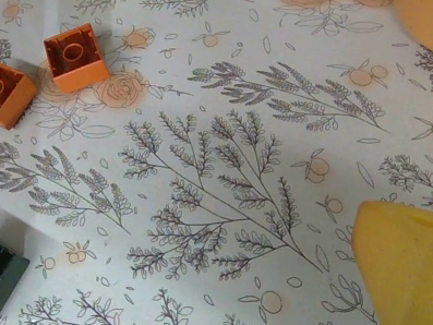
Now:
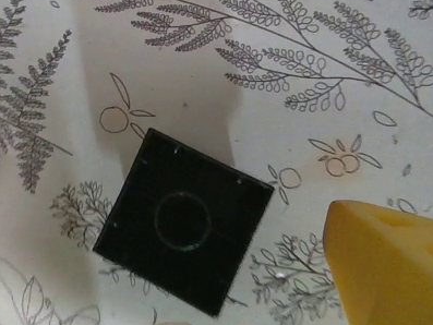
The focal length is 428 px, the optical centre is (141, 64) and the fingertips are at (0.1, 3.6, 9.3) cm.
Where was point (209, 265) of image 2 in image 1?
out of view
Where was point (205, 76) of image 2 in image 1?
[20, 205]
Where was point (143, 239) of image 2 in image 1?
out of view
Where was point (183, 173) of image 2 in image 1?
out of view
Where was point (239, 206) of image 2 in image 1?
out of view
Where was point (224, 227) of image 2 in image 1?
out of view
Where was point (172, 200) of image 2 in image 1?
out of view
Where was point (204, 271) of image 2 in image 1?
out of view
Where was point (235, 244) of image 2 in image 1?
out of view
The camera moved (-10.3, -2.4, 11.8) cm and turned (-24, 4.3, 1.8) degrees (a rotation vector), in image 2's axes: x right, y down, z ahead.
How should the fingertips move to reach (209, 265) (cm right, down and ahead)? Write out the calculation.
In image 1: out of view, so can't triangulate
Depth ≈ 9.5 cm
Right of the camera = (x − centre x) × depth / focal length = (209 − 141) × 9.5 / 428 = 1.5 cm
Down from the camera = (y − centre y) × depth / focal length = (265 − 64) × 9.5 / 428 = 4.5 cm
Offset = (right, down, depth) − fingertips = (1.5, 4.5, 9.5) − (0.1, 3.6, 9.3) = (1.4, 0.9, 0.2) cm
Would closing now pinch that exact spot? yes
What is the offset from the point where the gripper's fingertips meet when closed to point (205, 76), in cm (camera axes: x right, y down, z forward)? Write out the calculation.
In image 1: (20, 205)
Lens distortion: small
With the camera's turn undone = (20, 205) rotated by (24, -4.3, -1.8) degrees = (-8, 26)
Shift in x = -8 − 205 = -213 px
Pixels from centre = -8 − 141 = -149 px
Depth = (focal length × move right − pixels from centre × move ahead) / shift = (428 × (-10.3) − (-149) × 11.8) / (-213) = (-4408.4 − (-1758.2)) / (-213) = -2650.2 / (-213) = 12.4 cm
Right of the camera = (x − centre x) × depth / focal length = (205 − 141) × 12.4 / 428 = 1.9 cm
Down from the camera = (y − centre y) × depth / focal length = (76 − 64) × 12.4 / 428 = 0.3 cm
Offset = (right, down, depth) − fingertips = (1.9, 0.3, 12.4) − (0.1, 3.6, 9.3) = (1.8, -3.3, 3.1) cm
Would closing now pinch that exact spot? no
